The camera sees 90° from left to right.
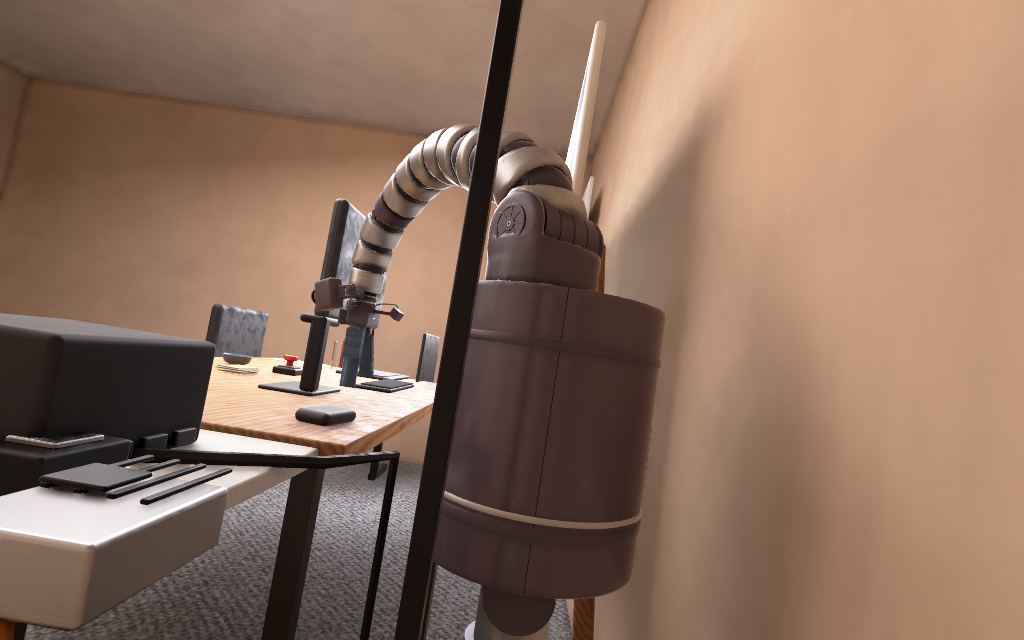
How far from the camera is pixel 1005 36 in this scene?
0.41m

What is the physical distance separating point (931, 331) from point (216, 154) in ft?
17.17

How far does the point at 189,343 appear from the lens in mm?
836

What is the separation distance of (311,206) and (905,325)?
4.60 metres

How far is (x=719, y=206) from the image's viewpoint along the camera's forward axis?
101.8 cm

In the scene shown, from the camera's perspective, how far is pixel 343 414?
1215 mm

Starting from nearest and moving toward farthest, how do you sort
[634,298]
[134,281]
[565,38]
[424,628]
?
[424,628] → [634,298] → [565,38] → [134,281]

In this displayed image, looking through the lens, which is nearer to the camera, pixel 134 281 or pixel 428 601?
pixel 428 601

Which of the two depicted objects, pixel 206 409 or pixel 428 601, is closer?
pixel 428 601

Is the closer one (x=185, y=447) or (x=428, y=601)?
(x=185, y=447)

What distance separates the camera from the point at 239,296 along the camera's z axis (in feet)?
14.41

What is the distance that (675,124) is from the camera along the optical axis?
1.51 m

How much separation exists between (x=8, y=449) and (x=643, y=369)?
0.71 m

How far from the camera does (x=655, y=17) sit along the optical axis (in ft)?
7.23

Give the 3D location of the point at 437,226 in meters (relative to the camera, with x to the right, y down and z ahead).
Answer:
(-0.642, -0.806, 4.404)

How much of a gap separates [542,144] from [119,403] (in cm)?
401.8

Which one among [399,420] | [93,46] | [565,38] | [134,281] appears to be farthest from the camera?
[134,281]

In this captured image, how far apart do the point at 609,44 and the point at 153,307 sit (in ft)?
13.78

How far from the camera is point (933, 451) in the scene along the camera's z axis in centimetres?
41.5

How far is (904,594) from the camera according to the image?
421 mm

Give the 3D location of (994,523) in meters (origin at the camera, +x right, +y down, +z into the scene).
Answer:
(0.335, 0.141, 0.354)

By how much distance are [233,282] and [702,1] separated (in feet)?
13.85

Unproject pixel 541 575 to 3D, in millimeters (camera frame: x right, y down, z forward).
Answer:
(32, 275, 550)
